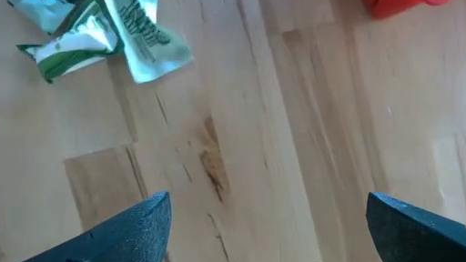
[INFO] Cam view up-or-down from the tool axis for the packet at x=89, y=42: up
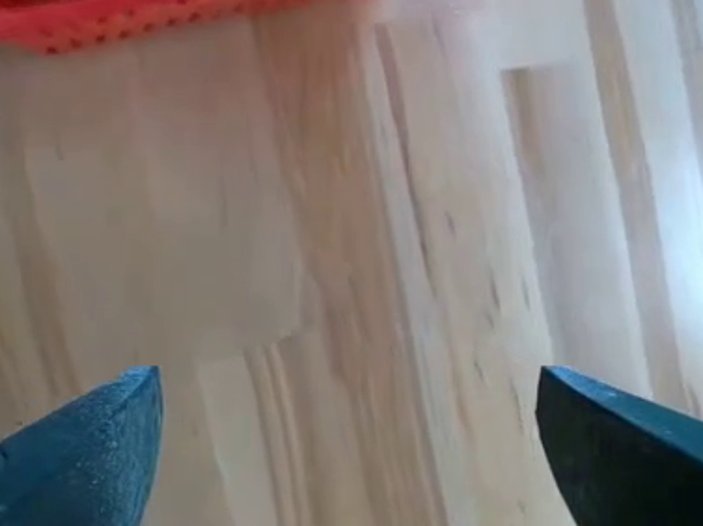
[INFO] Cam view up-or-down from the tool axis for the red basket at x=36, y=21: up
